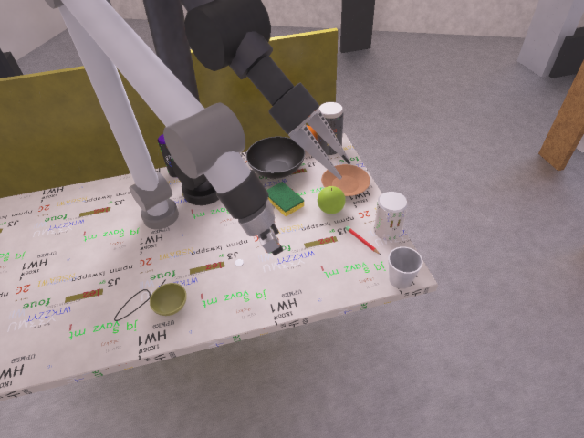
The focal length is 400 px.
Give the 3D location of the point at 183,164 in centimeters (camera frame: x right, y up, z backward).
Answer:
(-14.6, 7.3, -54.3)

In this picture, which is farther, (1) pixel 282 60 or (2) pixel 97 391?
(2) pixel 97 391

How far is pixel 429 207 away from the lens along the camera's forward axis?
2226 mm

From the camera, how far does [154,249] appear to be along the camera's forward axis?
1058mm

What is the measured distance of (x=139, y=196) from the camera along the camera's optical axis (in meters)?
1.02

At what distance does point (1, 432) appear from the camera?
1514mm

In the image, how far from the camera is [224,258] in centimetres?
102.5

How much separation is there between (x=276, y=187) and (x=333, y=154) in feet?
0.83

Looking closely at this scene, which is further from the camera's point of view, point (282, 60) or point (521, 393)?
point (521, 393)

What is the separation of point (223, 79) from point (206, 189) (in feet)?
1.26

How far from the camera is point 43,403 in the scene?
62.21 inches

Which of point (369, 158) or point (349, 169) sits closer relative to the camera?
point (349, 169)

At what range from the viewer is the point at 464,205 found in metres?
2.22

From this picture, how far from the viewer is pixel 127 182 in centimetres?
125.4

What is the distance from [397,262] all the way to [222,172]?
55.9 cm

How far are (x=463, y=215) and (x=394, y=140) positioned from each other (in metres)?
0.76

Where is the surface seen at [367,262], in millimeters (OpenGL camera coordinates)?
(186, -107, -996)

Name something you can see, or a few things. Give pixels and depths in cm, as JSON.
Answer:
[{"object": "plate", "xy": [349, 181], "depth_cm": 120.4}, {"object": "bowl", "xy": [275, 157], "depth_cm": 129.7}, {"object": "cup", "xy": [404, 264], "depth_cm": 95.2}, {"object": "can", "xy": [390, 215], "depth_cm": 97.3}]
